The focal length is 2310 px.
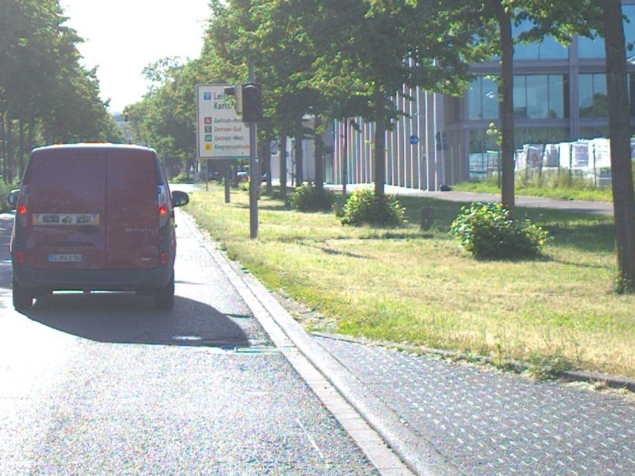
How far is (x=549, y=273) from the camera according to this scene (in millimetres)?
33781

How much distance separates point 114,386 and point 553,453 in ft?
17.5

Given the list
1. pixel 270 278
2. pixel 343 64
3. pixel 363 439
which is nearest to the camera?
pixel 363 439

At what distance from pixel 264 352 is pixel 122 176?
148 inches

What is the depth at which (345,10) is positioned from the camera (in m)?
55.9

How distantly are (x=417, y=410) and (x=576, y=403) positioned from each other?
1047mm

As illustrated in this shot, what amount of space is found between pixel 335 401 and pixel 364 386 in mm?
710

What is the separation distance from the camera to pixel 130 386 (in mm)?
16735

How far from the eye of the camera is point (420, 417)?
1414 cm

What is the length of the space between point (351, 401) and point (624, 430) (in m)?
3.07

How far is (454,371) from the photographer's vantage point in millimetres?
17471

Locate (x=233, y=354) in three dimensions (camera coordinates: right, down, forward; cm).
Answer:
(-74, 101, 2017)

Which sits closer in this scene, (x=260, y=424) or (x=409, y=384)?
(x=260, y=424)

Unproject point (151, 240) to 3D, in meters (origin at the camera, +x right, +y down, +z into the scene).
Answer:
(-1.70, 0.03, 23.73)

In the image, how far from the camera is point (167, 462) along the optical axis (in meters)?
12.2

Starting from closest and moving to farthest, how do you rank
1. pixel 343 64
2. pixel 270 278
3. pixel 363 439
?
pixel 363 439
pixel 270 278
pixel 343 64

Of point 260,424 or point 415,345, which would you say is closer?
point 260,424

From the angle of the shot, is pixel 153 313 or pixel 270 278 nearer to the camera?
pixel 153 313

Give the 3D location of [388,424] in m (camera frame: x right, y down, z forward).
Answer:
(0.42, 1.12, 13.96)

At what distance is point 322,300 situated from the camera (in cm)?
2600

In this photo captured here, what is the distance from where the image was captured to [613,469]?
452 inches

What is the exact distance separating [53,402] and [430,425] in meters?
3.02

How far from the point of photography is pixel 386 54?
180ft
